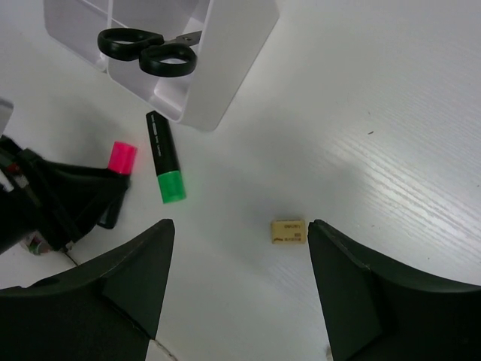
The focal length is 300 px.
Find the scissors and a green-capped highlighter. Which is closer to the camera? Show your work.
Scissors: pixel (125, 44), depth: about 18.5 cm
Green-capped highlighter: pixel (166, 162), depth: about 32.0 cm
Compare the depths: 18.5 < 32.0
Closer: scissors
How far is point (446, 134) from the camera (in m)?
0.248
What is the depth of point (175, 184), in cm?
32.0
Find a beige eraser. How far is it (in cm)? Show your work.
Pixel: (286, 232)
Endpoints: (288, 220), (288, 243)
Size in pixels = 243 - 220 = 23 px
Physical size: about 2.1 cm
Distance = focal length * physical size / size in pixels = 300 * 2.1 / 23 = 27.4 cm
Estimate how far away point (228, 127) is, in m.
0.311
